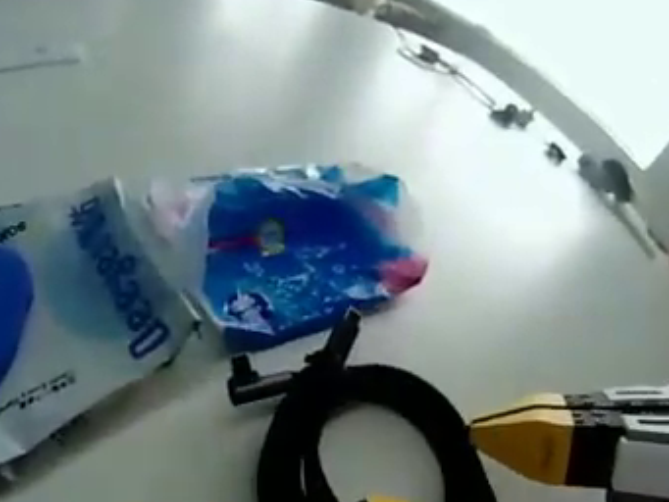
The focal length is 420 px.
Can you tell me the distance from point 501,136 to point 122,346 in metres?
0.709

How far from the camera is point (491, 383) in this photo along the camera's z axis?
0.713 feet

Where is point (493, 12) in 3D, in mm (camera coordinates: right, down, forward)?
(928, -1385, 1969)

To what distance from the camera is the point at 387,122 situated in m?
0.434

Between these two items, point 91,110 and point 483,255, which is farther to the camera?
point 483,255

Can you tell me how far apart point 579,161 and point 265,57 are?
89.6 cm

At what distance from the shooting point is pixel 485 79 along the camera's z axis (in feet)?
4.123

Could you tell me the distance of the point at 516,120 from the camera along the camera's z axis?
0.879 m

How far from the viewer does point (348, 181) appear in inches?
9.41

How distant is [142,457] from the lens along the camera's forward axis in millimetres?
114

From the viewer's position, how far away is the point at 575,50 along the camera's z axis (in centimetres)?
170.2

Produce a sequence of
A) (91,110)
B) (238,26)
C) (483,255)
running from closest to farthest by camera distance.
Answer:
1. (91,110)
2. (483,255)
3. (238,26)

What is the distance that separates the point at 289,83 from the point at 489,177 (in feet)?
0.812

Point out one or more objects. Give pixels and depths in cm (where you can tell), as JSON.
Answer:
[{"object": "coiled black cable", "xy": [385, 469]}, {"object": "white table", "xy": [2, 81], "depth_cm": 23.2}, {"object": "blue patterned packet", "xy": [287, 248], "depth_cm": 20.5}]

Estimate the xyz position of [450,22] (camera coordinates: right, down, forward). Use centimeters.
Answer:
(69.8, -134.7, 210.0)

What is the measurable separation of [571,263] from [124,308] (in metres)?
0.453

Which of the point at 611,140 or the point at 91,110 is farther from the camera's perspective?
the point at 611,140

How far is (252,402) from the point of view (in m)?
0.148
